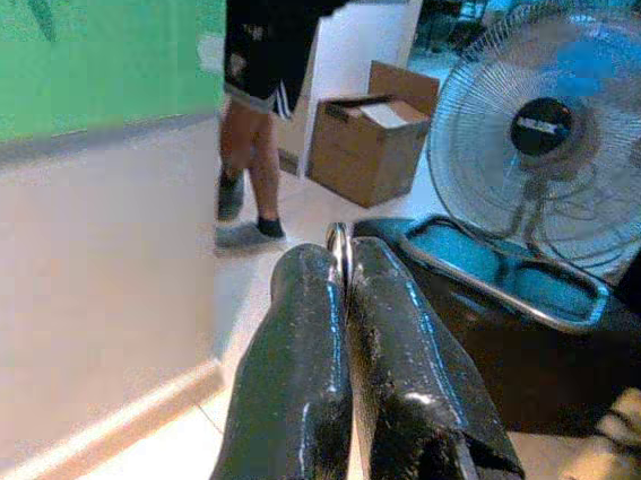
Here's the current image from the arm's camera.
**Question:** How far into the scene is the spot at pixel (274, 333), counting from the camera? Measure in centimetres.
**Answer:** 6.6 cm.

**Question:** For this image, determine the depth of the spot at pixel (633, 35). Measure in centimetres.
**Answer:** 68.6 cm.

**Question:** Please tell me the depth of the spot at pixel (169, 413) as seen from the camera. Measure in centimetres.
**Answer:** 86.8 cm.

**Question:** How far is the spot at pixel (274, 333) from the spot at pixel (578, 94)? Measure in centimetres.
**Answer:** 81.8 cm.

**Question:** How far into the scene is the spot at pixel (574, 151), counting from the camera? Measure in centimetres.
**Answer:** 78.0 cm.

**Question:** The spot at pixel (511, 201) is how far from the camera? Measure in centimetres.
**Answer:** 88.2 cm.

